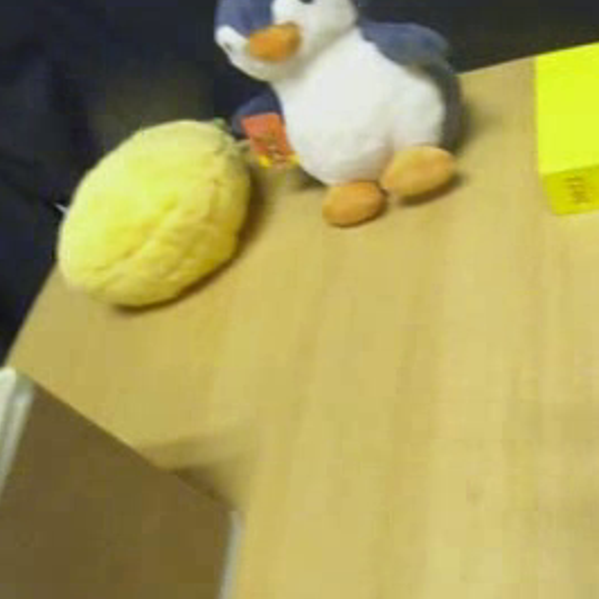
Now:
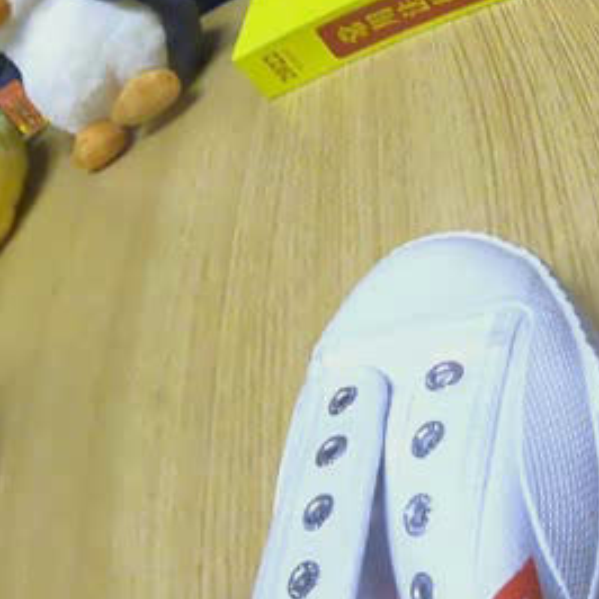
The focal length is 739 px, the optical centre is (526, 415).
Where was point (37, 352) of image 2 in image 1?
[292, 408]
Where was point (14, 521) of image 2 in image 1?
[270, 573]
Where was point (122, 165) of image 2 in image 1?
[376, 230]
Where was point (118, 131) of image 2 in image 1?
[378, 195]
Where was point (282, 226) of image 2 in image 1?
out of view
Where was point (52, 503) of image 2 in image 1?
[328, 565]
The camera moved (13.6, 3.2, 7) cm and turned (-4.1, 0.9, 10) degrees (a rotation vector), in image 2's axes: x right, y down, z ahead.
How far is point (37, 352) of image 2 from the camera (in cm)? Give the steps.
Same point in image 1: (292, 408)
Lens distortion: too large to triangulate
Depth ≈ 36.6 cm
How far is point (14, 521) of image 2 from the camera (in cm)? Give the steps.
Same point in image 1: (270, 573)
Lens distortion: too large to triangulate
Depth ≈ 31.4 cm
